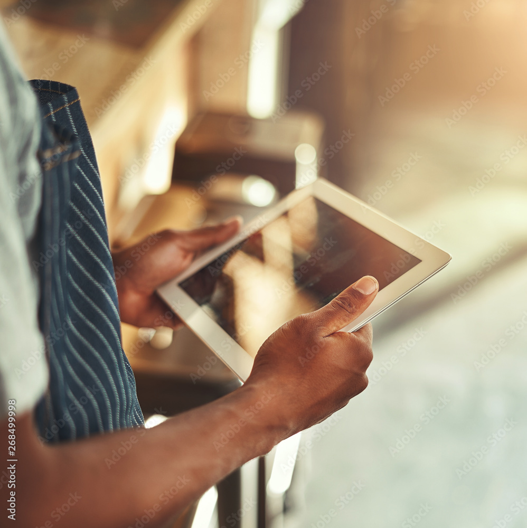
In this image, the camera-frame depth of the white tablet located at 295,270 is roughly 61.0 cm.
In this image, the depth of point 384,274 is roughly 57.8 cm.
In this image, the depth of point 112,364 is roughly 45.8 cm.
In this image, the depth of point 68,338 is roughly 43.6 cm.
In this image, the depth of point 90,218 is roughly 47.0 cm.
